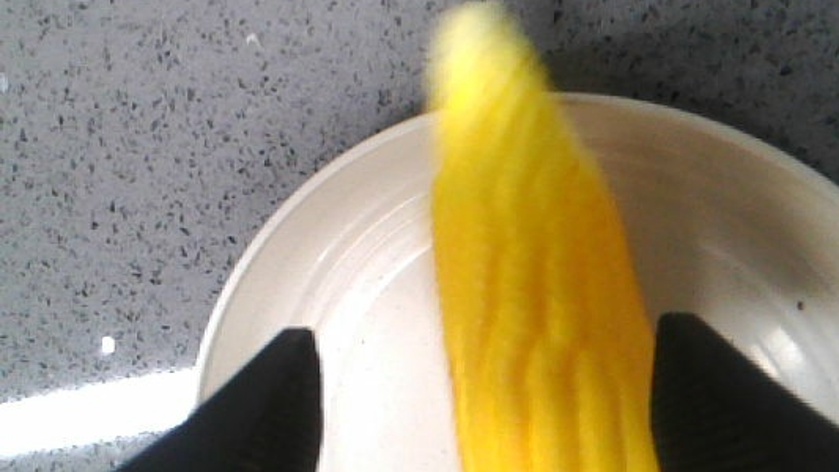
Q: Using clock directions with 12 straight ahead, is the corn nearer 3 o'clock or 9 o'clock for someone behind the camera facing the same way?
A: 3 o'clock
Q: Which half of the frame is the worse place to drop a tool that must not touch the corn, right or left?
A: right
